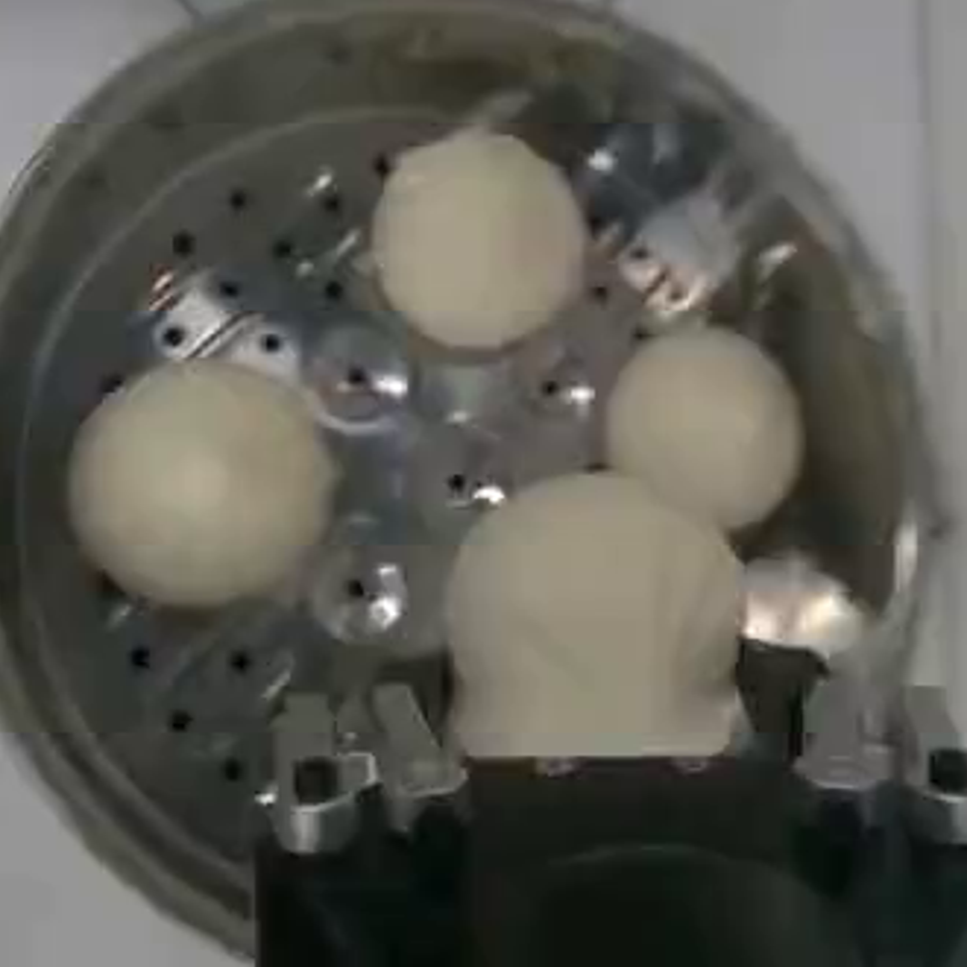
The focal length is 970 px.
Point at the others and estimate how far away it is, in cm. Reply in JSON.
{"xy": [197, 482], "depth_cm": 26.8}
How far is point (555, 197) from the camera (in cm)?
33.2
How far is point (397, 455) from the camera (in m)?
0.34
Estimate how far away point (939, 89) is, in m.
0.65
